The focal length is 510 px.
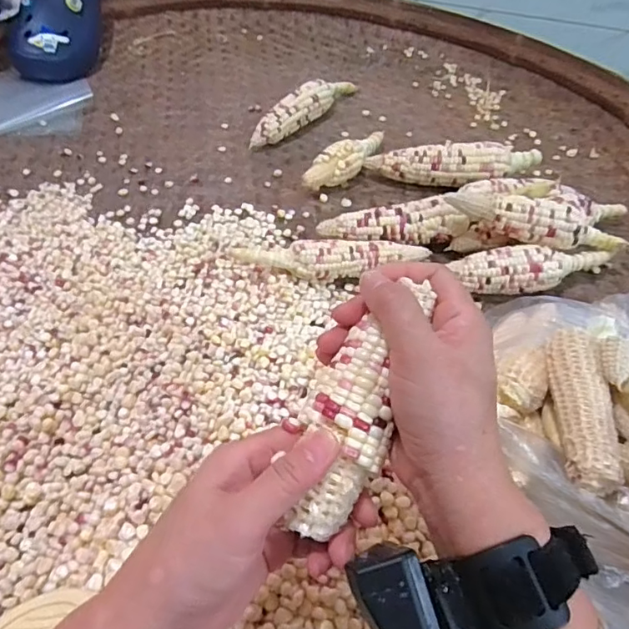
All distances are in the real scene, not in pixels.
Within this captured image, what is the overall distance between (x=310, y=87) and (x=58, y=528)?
67.1 cm

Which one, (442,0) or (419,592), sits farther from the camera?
(442,0)

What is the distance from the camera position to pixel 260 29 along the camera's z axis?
1039 millimetres

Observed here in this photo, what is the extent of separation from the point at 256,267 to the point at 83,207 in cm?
26.1

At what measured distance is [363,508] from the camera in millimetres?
273

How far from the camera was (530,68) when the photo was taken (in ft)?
2.86

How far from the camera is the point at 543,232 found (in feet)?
1.78

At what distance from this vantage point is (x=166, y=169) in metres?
0.72

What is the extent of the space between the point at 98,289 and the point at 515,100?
724mm

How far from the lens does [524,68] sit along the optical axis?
883 mm

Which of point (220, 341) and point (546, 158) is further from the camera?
point (546, 158)

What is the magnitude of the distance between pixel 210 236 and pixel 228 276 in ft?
0.23

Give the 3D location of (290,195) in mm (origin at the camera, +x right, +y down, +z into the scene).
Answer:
(-31, -155, 673)

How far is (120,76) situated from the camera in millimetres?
919

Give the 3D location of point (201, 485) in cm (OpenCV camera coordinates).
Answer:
(-5.4, 8.1, 24.4)

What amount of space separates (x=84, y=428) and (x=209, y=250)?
0.24 m

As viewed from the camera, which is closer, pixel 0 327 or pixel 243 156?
pixel 0 327

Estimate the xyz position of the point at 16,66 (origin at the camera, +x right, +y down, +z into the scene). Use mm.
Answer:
(-499, -415, 861)

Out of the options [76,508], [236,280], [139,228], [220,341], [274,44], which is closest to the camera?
[76,508]

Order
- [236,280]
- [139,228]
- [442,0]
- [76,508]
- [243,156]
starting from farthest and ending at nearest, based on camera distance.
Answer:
1. [442,0]
2. [243,156]
3. [139,228]
4. [236,280]
5. [76,508]

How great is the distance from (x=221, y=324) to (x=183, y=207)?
0.711 ft

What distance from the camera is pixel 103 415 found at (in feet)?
1.46

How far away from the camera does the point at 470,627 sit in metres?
0.23
